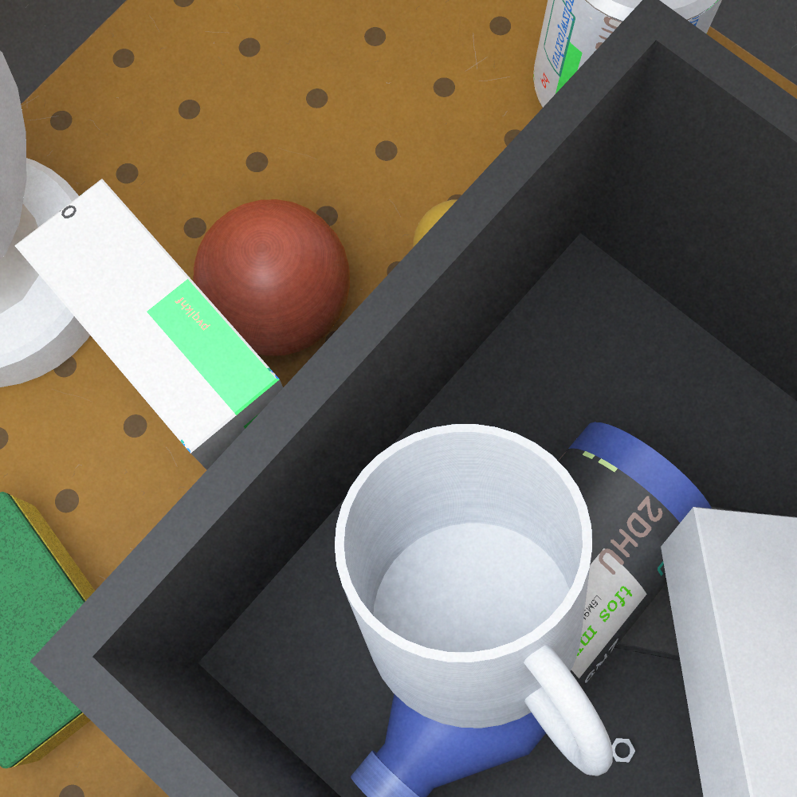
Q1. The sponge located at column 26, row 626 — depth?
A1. ~451 mm

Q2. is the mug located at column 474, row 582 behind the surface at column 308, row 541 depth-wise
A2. No

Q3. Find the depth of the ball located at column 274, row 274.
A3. ~458 mm

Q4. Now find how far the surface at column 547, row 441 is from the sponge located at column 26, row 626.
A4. ~244 mm

